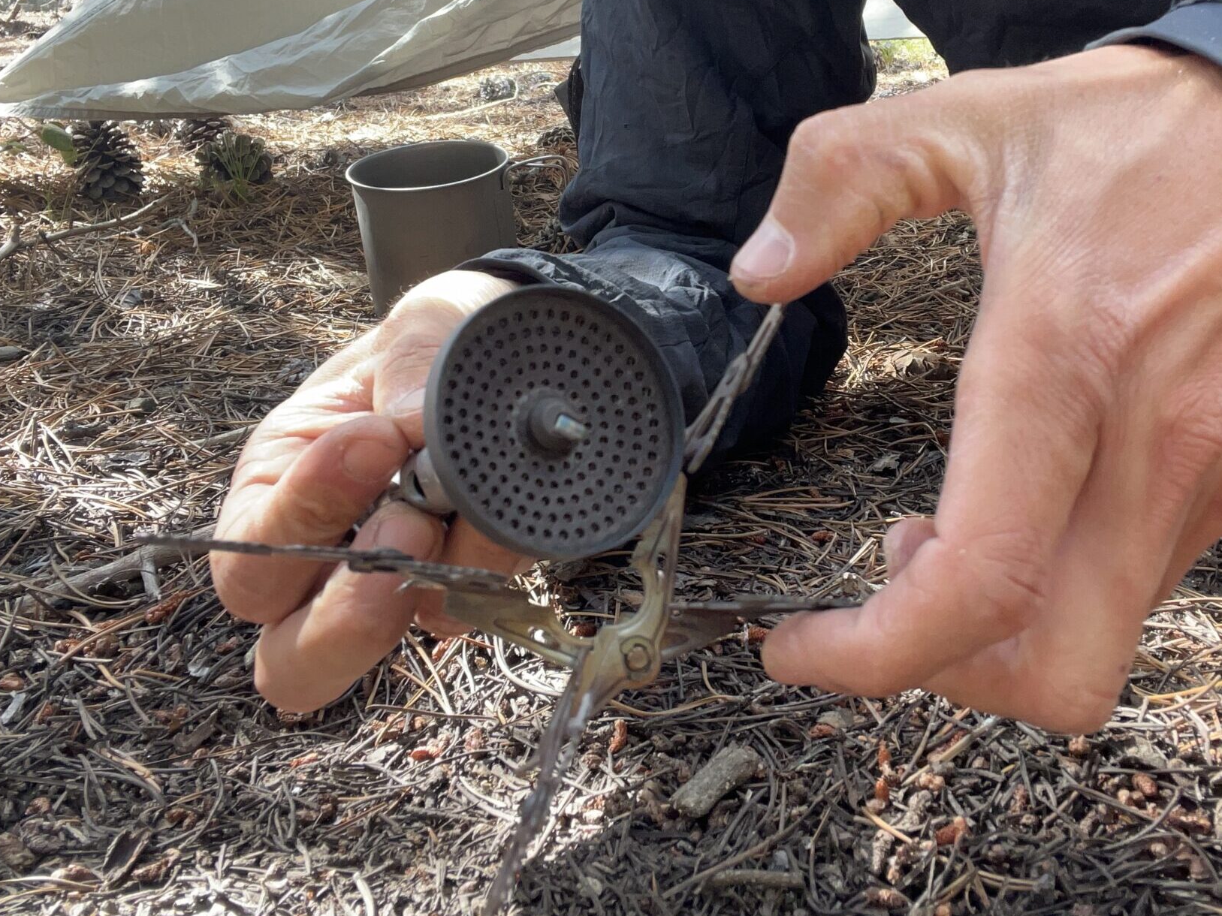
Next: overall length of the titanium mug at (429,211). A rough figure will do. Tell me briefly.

About 0.10 m, I think.

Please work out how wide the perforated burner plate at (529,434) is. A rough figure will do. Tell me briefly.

0.06 m or so.

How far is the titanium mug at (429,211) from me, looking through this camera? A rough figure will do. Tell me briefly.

Maybe 0.67 m.

